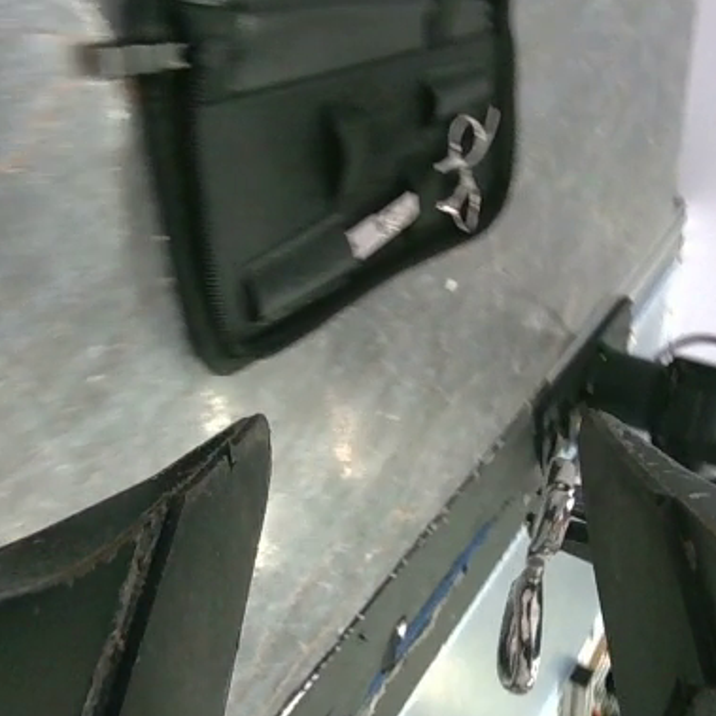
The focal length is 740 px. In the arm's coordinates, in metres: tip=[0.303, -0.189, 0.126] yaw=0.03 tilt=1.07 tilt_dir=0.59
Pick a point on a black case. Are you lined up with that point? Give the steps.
Black case: pixel (333, 2)
Where the gripper would land if it went straight down: (70, 306)
Offset right in the image ≈ 0.108 m
Offset up in the image ≈ 0.081 m
Image right, in the arm's axes = (cos(yaw), sin(yaw)) = (cos(0.03), sin(0.03)) = (1.000, 0.030)
Image up, in the arm's axes = (-sin(yaw), cos(yaw)) = (-0.030, 1.000)
Move = offset right × image right + offset up × image up = 0.108 × (1.000, 0.030) + 0.081 × (-0.030, 1.000) = (0.106, 0.084) m
Goal = tip + move = (0.303, -0.189) + (0.106, 0.084) = (0.409, -0.105) m
Distance to move = √(0.106² + 0.084²) = 0.135 m
Lined up (within 0.02 m)? 0.135 ≥ 0.02, so no
